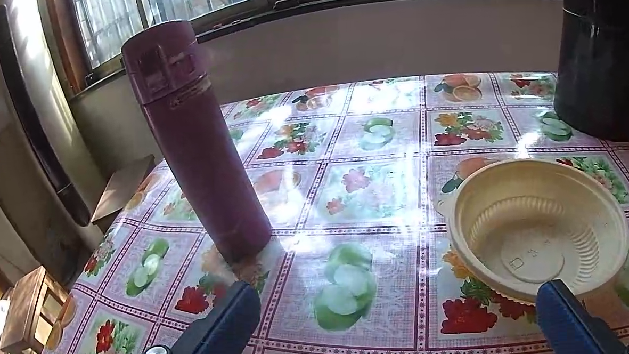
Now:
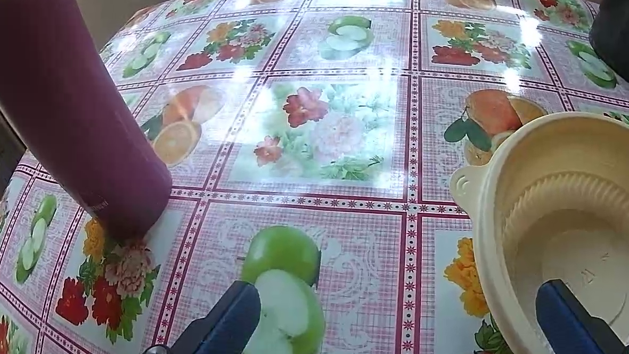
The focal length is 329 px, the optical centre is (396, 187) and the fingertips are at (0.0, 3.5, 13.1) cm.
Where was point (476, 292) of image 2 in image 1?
[461, 266]
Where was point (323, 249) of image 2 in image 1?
[373, 252]
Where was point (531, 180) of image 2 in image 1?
[488, 204]
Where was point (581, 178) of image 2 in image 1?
[523, 199]
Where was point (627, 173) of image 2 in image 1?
[556, 191]
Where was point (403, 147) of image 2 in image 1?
[417, 198]
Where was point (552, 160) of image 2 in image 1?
[500, 191]
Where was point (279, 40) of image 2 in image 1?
[330, 138]
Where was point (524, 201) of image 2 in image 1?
[484, 216]
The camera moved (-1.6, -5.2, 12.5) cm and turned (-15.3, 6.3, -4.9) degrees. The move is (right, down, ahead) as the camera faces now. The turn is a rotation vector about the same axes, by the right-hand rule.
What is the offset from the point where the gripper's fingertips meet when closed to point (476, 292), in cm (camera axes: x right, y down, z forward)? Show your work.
Same point in image 1: (461, 266)
Lens distortion: small
Corrected for the turn = (461, 266) rotated by (15.3, -6.3, 4.9) degrees = (420, 180)
Disparity in y = 180 - 292 = -112 px
Pixels from centre = 180 - 187 = -7 px
Depth = (focal length * move down - pixels from centre * move ahead) / disparity = (329 * (-5.2) - (-7) * 12.5) / (-112) = (-1710.8 - (-87.5)) / (-112) = -1623.3 / (-112) = 14.5 cm
Right of the camera: about 3.8 cm
Down from the camera: about 4.9 cm
From the fingertips = (right, down, depth) - fingertips = (3.8, 4.9, 14.5) - (0.0, 3.5, 13.1) = (3.8, 1.4, 1.4) cm
If I closed now, would that point be between the fingertips? maybe
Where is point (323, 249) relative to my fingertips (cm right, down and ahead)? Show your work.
Same point in image 1: (373, 252)
Lens distortion: small
Corrected for the turn = (373, 252) rotated by (15.3, -6.3, 4.9) degrees = (335, 160)
Disparity in y = 160 - 249 = -89 px
Pixels from centre = 160 - 187 = -27 px
Depth = (focal length * move down - pixels from centre * move ahead) / disparity = (329 * (-5.2) - (-27) * 12.5) / (-89) = (-1710.8 - (-337.5)) / (-89) = -1373.3 / (-89) = 15.4 cm
Right of the camera = (x - centre x) * depth / focal length = (323 - 396) * 15.4 / 329 = -3.4 cm
Down from the camera = (y - centre y) * depth / focal length = (249 - 187) * 15.4 / 329 = 2.9 cm
From the fingertips = (right, down, depth) - fingertips = (-3.4, 2.9, 15.4) - (0.0, 3.5, 13.1) = (-3.4, -0.6, 2.3) cm
If I closed now, would that point be between the fingertips? no
